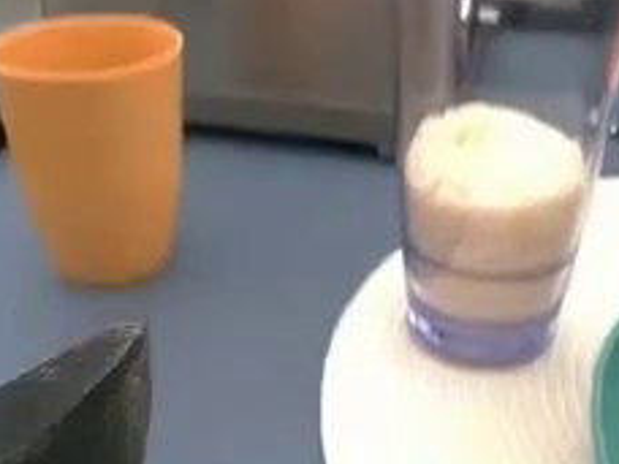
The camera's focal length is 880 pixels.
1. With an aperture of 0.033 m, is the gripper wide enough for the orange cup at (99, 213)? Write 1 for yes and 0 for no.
0
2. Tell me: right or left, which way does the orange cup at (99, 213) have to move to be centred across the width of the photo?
right
